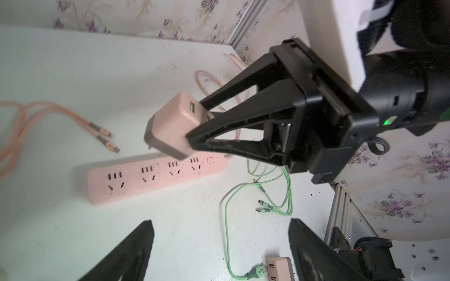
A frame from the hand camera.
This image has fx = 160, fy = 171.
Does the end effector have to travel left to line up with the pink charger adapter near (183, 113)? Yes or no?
Yes
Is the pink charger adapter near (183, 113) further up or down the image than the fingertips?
Up
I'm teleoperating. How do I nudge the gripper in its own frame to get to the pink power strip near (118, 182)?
Left 14.9 centimeters, down 6.6 centimeters, forward 11.3 centimeters
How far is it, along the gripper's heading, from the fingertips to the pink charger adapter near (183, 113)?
4.7 centimeters
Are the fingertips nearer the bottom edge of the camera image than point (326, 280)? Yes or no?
No
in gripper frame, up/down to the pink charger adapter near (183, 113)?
Up 5.2 centimeters
